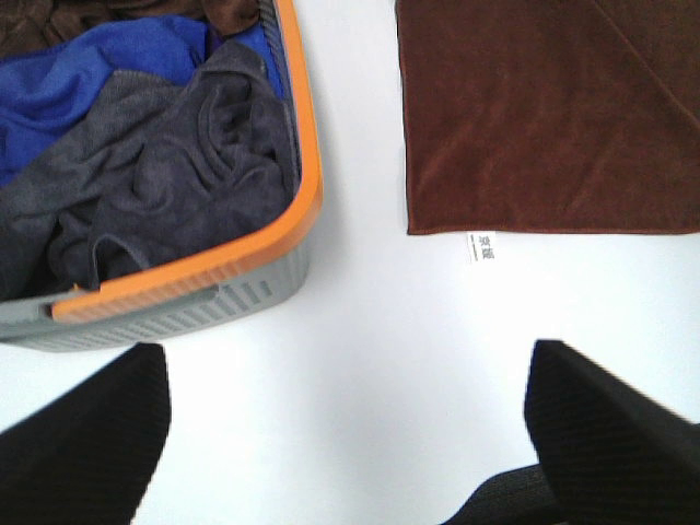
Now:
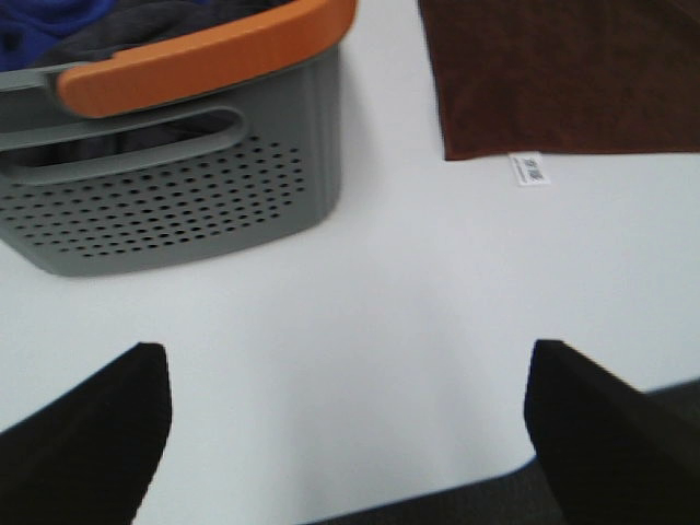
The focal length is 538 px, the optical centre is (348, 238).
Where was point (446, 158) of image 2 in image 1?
[408, 232]
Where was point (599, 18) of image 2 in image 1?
[573, 77]
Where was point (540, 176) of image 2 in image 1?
[492, 255]
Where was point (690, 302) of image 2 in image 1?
hidden
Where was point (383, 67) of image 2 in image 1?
[358, 126]
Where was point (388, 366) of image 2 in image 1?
[342, 440]
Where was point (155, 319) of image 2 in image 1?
hidden
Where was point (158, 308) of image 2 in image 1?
hidden
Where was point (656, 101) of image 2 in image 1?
[611, 179]
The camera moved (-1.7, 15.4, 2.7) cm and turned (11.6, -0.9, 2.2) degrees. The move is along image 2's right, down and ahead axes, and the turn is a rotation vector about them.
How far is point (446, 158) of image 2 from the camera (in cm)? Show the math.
Same point in image 1: (408, 232)
Lens distortion: small
With the camera's turn undone = (408, 232) rotated by (-11.6, 0.9, -2.2) degrees = (420, 340)
Parallax in y = 340 - 158 = 182 px
Pixels from centre = 340 - 238 = 102 px
Depth = (focal length * move down - pixels from centre * move ahead) / parallax = (538 * 15.4 - 102 * 2.7) / 182 = (8285.2 - 275.4) / 182 = 8009.8 / 182 = 44.0 cm
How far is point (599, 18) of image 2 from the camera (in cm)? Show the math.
Same point in image 1: (573, 77)
Lens distortion: small
With the camera's turn undone = (573, 77) rotated by (-11.6, 0.9, -2.2) degrees = (570, 181)
Parallax in y = 181 - 18 = 163 px
Pixels from centre = 181 - 238 = -57 px
Depth = (focal length * move down - pixels from centre * move ahead) / parallax = (538 * 15.4 - (-57) * 2.7) / 163 = (8285.2 - (-153.9)) / 163 = 8439.1 / 163 = 51.8 cm
